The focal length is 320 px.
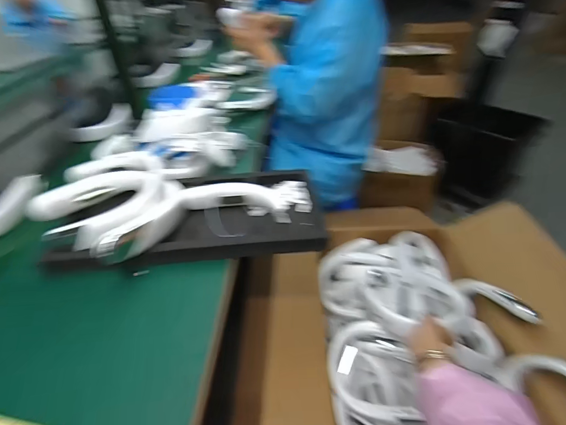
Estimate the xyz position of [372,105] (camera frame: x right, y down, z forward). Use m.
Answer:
(0.274, -0.331, 1.023)

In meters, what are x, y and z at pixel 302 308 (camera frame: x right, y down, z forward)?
(0.059, 0.303, 1.034)

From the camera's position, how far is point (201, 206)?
1.942 ft

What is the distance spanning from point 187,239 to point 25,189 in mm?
435

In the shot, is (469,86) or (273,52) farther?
(469,86)

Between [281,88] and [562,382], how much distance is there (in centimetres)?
94.2

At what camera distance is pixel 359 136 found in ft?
3.53

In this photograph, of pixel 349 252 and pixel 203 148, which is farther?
pixel 349 252

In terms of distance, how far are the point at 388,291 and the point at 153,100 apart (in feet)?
2.98

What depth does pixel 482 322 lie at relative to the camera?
2.669 ft

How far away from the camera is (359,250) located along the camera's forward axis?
3.463ft

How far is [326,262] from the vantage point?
1023mm

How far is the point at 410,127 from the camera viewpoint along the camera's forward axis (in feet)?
6.20

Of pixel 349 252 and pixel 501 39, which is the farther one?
pixel 501 39

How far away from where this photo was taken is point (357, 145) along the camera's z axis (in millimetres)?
1089

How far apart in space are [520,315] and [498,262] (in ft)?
1.18

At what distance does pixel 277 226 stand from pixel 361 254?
52.2 cm

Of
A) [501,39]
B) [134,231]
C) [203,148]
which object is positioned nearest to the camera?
[134,231]

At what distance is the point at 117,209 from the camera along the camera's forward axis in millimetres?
534

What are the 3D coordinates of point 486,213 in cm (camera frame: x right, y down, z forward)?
(65.8, 0.2, 109.8)

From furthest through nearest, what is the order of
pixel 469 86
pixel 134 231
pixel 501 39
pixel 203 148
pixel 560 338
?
1. pixel 469 86
2. pixel 501 39
3. pixel 560 338
4. pixel 203 148
5. pixel 134 231

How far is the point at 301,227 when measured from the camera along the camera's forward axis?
1.987 ft

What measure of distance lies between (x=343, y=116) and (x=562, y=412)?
81.7 cm
